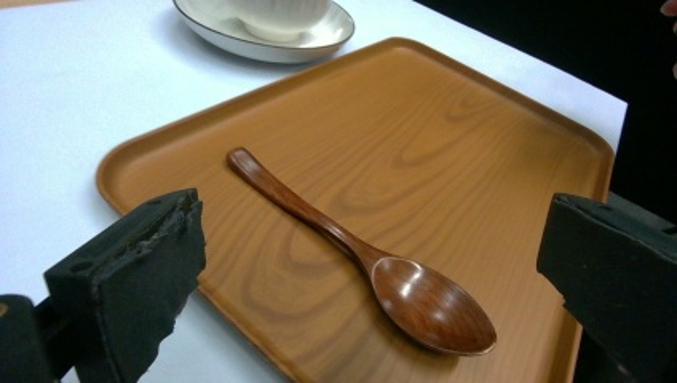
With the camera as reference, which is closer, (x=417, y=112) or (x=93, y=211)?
(x=93, y=211)

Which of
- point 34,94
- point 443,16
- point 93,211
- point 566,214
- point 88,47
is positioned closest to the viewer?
point 566,214

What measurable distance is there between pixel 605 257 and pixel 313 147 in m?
0.202

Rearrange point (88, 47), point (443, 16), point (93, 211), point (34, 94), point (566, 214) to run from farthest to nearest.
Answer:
point (443, 16), point (88, 47), point (34, 94), point (93, 211), point (566, 214)

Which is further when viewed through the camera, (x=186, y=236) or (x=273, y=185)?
(x=273, y=185)

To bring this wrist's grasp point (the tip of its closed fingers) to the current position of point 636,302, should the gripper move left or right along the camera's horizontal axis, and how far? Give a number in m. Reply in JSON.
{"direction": "right", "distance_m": 0.044}

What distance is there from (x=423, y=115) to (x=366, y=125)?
6.6cm

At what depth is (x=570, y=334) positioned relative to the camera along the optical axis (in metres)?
0.185

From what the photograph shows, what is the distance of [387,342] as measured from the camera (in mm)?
163

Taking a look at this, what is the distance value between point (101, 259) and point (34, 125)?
220mm

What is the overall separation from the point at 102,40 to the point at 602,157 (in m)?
0.477

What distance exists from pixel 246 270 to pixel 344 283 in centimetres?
5.0

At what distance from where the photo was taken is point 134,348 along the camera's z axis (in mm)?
63

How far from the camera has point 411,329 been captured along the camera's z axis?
16.3 cm

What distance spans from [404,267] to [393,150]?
114mm

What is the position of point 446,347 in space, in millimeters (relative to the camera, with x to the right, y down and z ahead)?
(51, 72, 159)

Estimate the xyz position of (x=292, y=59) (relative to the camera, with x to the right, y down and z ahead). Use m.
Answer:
(-0.040, -0.120, 0.315)

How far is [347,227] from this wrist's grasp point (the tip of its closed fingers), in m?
0.096

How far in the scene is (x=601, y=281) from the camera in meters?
0.070

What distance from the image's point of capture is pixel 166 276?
0.072 meters

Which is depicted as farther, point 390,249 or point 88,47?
point 88,47

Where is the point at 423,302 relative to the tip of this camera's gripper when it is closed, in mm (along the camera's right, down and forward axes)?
(33, 49, 60)

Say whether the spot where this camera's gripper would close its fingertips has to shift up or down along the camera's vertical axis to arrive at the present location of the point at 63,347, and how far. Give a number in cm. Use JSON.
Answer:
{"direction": "down", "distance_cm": 1.8}

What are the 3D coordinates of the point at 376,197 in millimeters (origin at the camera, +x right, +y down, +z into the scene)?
(26, 4, 232)

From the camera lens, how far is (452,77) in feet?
1.300

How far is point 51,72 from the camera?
0.830 ft

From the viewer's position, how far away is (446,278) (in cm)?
18.2
